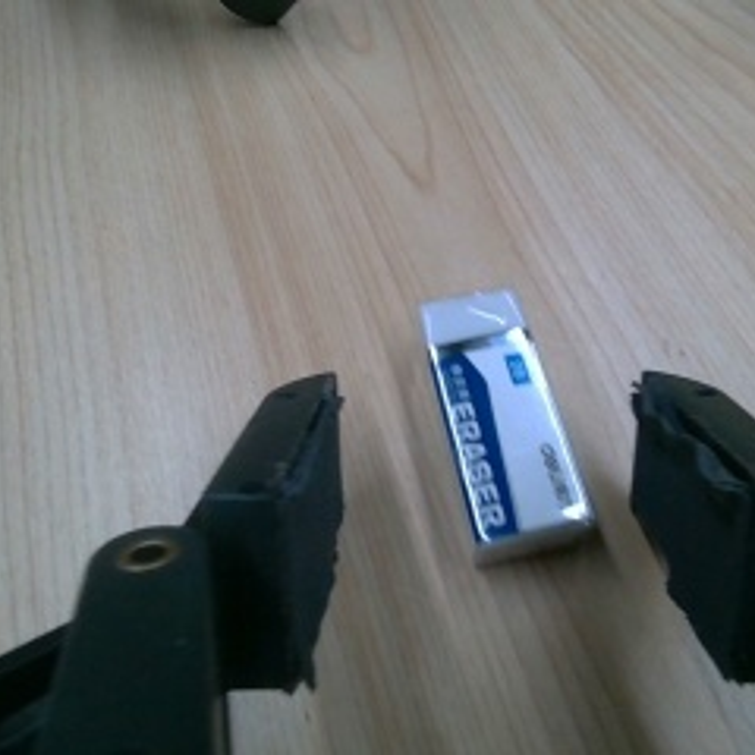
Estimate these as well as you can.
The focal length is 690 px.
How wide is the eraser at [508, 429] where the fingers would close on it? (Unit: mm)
It measures about 17 mm.

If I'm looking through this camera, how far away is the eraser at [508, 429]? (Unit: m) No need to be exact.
It's about 0.10 m away.

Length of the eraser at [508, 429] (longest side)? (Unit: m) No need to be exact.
I'd guess 0.04 m.

